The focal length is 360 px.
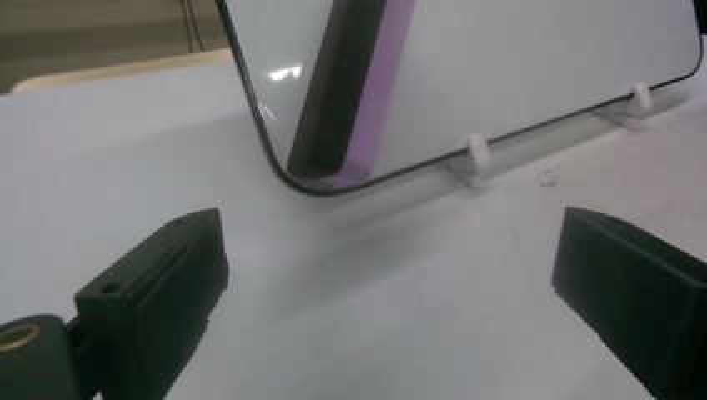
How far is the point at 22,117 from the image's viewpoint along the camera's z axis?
29.7 cm

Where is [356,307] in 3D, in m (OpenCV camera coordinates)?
(0.001, 0.053, 0.177)

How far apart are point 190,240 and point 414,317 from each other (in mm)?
126

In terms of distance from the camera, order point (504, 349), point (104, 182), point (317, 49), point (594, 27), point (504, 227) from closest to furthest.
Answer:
point (504, 349) < point (317, 49) < point (504, 227) < point (104, 182) < point (594, 27)

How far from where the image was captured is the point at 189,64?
15.40 inches

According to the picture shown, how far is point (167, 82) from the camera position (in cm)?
34.5

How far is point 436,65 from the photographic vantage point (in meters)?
0.220

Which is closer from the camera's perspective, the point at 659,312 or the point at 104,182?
the point at 659,312

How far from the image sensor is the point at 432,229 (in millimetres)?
215

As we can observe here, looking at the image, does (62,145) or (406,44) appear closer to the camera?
(406,44)

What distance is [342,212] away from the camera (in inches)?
8.80

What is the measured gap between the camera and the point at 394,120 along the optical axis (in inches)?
8.24

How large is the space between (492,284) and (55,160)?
0.992ft

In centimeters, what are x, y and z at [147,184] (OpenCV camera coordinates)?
(-13.7, -1.1, 24.0)

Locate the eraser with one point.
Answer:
(354,92)

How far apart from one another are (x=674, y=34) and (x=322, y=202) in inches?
13.15

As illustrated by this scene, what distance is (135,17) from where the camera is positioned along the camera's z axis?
114.3 cm

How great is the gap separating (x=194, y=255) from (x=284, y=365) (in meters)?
0.102
